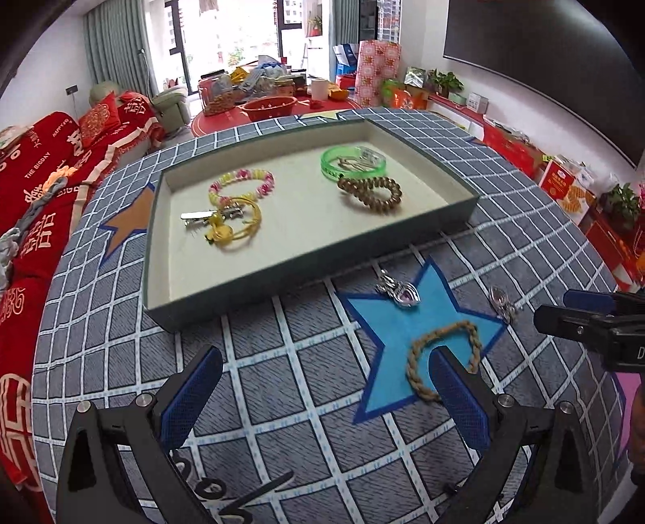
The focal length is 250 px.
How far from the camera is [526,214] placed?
240mm

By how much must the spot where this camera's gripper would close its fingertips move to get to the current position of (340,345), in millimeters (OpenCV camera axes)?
(10, 9, 21)

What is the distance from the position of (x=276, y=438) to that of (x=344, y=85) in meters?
2.93

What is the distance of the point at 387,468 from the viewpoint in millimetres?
105

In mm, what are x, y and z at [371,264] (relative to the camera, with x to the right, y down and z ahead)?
(36, -9, 189)

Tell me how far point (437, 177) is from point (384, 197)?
71mm

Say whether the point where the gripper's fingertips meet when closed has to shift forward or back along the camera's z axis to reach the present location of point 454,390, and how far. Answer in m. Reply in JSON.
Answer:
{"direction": "back", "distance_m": 0.050}

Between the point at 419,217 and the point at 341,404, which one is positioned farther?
the point at 419,217

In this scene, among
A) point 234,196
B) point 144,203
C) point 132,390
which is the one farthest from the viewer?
point 144,203

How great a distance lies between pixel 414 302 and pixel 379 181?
0.13 m

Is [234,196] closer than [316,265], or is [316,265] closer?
[316,265]

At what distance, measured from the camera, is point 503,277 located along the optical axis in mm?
181

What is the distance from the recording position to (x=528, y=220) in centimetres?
23.2

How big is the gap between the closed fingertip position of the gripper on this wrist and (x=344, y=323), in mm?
33

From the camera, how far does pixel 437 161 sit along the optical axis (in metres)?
0.23

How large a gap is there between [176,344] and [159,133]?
2365 mm

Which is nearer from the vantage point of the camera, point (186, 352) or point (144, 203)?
point (186, 352)

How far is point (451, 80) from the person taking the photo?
150.3 centimetres

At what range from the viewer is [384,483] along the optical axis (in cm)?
9.9

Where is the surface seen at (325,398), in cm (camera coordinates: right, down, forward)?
(0.0, 7.1, 13.2)

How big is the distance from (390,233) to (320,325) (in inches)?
3.23

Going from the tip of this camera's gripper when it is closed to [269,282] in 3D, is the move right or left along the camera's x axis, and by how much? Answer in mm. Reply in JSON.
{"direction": "left", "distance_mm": 36}

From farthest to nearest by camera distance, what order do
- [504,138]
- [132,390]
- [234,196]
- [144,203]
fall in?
[504,138] > [144,203] > [234,196] > [132,390]

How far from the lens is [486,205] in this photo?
24.1cm

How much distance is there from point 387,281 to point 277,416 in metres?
0.12

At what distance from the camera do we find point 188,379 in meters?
0.08

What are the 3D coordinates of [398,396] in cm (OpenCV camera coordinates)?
(4.3, 7.1, 13.1)
